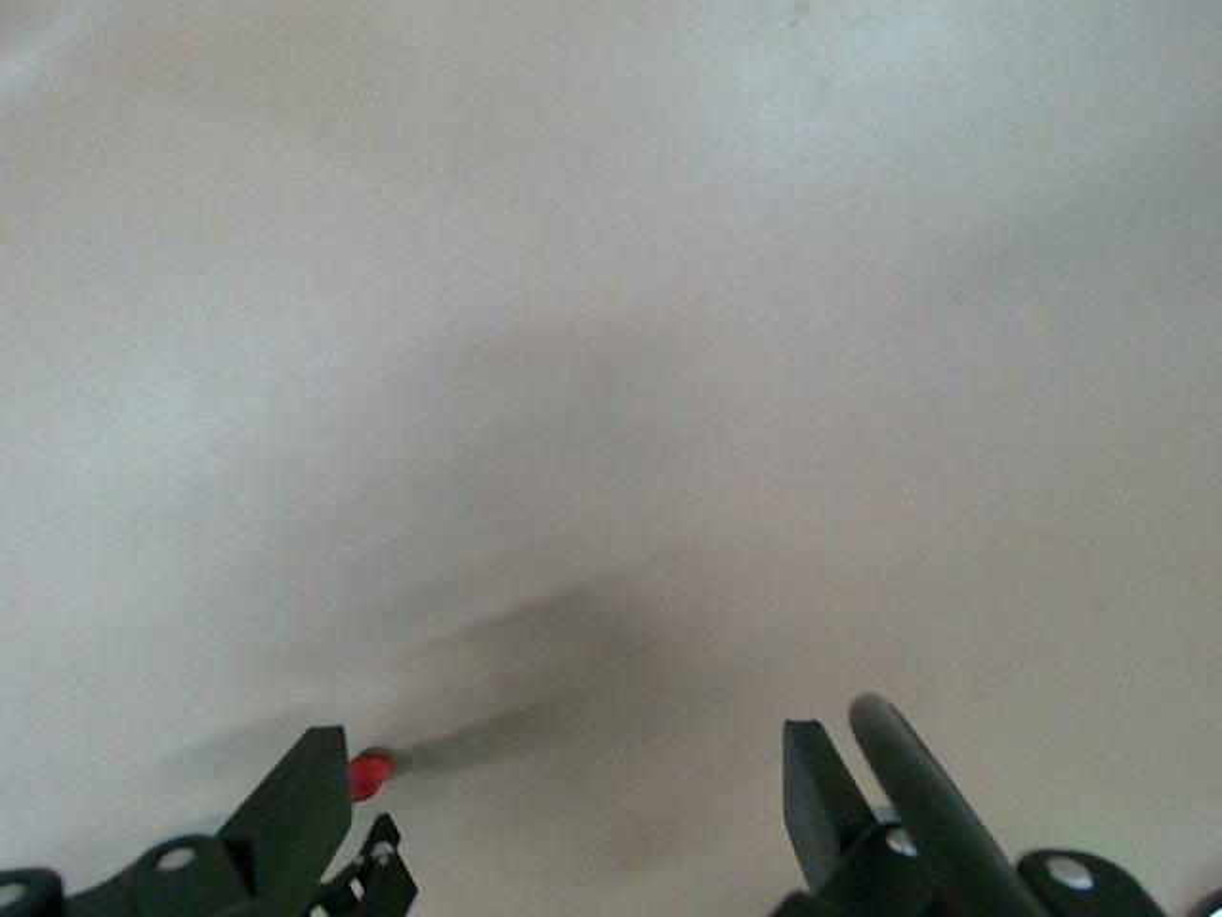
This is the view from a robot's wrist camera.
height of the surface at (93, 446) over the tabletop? Roughly 0.000 metres.
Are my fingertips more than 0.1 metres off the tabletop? Yes.
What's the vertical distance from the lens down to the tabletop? Roughly 0.440 metres.
